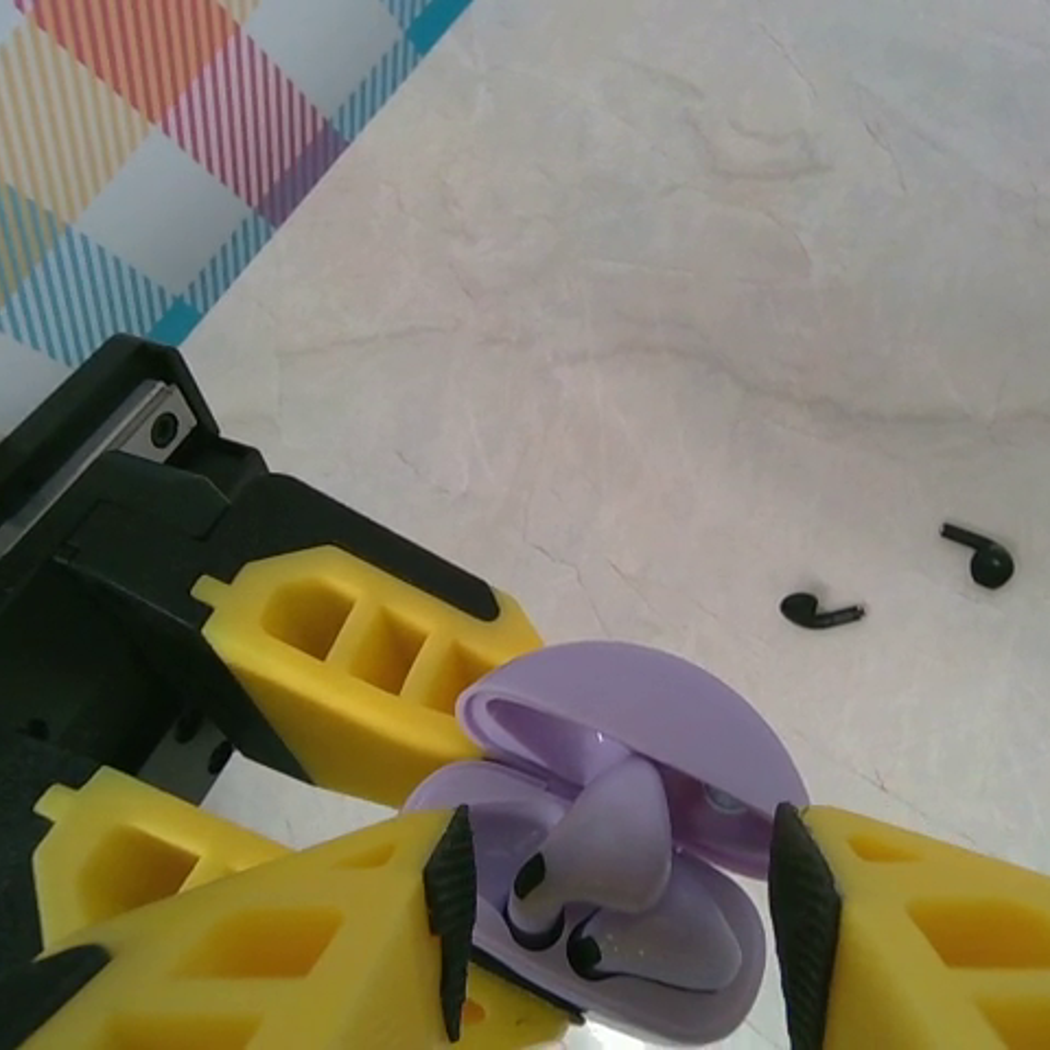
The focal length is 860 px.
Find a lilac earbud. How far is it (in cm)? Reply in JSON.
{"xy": [604, 854], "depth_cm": 9.6}
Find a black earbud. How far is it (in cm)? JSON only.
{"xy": [994, 567], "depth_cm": 32.3}
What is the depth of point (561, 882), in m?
0.096
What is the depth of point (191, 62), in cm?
56.1
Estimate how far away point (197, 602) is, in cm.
10.7
